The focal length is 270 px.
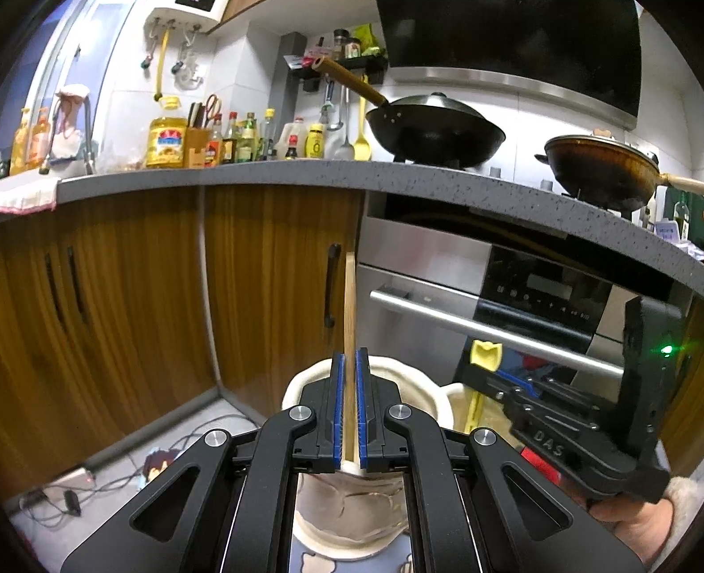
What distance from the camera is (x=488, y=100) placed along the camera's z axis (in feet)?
2.243

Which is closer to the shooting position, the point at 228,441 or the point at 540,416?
the point at 228,441

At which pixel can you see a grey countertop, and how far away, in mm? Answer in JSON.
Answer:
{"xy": [307, 174], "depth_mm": 413}

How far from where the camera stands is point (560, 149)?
0.403 metres

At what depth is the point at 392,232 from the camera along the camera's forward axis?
1.307ft

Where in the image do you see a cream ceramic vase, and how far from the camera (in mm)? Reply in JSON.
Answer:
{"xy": [398, 370], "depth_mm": 153}

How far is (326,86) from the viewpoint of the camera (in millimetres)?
929

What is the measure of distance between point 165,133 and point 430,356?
1.097 metres

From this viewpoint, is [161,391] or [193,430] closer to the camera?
[161,391]

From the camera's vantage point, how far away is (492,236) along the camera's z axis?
15.63 inches

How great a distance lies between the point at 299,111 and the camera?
104.5 cm

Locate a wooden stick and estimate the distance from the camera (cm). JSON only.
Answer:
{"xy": [350, 305], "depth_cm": 16.1}

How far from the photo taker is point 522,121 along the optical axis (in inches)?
25.40

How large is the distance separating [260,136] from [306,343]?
0.882 m

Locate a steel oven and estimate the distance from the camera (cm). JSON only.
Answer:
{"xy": [484, 310], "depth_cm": 35.6}

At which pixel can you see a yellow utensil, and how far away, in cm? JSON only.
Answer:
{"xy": [485, 356], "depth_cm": 19.5}

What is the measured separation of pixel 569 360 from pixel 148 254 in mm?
841

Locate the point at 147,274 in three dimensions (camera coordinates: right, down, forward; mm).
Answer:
(-506, -33, 540)

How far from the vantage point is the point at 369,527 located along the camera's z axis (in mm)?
101

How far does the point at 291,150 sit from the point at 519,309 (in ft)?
3.119

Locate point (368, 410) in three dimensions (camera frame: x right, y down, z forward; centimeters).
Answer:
(0.5, 4.0, 8.2)

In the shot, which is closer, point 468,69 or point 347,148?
point 468,69
